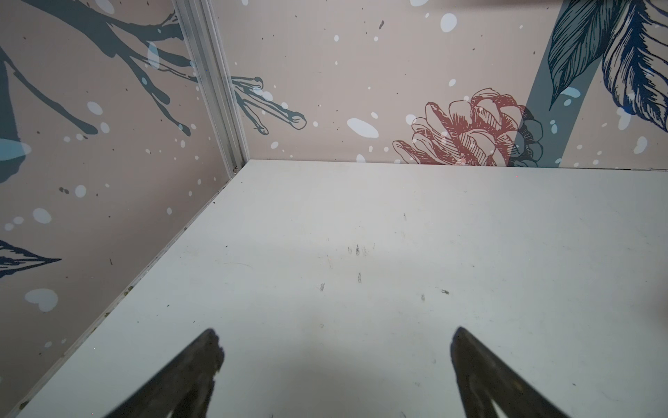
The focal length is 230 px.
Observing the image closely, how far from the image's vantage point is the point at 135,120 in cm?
31.3

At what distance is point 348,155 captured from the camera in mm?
492

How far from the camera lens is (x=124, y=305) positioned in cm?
23.5

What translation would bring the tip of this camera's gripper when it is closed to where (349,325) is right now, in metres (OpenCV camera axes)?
(0.016, 0.050, 0.115)

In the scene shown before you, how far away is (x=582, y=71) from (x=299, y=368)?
55.9 cm

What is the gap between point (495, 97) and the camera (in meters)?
0.404

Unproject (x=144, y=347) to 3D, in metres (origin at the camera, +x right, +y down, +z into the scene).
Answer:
(-0.163, 0.116, 0.203)

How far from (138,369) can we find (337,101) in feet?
1.407

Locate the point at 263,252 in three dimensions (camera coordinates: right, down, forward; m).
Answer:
(-0.083, 0.054, 0.282)

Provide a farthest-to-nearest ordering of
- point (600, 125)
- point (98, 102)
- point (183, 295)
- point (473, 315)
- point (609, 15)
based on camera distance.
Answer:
1. point (600, 125)
2. point (609, 15)
3. point (98, 102)
4. point (183, 295)
5. point (473, 315)

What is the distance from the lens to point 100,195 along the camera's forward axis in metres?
0.278

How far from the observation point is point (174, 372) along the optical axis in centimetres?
7.1

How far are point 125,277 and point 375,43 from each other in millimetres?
491

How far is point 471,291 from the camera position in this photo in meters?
0.230

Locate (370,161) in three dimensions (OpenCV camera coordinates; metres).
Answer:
(0.079, -0.082, 0.492)

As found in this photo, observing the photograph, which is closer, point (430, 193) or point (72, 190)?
point (72, 190)

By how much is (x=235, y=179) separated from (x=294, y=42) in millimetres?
244

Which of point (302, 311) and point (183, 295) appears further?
point (183, 295)

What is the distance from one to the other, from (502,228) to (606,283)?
0.096m

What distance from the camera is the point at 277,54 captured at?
0.415m

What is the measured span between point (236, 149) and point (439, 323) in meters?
0.470

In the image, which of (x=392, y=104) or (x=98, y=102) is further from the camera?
(x=392, y=104)

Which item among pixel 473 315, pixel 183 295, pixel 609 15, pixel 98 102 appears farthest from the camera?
pixel 609 15

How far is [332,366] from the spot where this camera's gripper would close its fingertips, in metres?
0.113

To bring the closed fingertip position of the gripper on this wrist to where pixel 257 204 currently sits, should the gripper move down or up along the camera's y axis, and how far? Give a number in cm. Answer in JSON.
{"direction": "up", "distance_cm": 5.0}

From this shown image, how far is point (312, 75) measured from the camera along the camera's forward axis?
0.425 metres

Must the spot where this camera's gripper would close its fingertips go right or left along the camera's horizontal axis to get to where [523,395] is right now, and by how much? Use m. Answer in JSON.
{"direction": "right", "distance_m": 0.051}
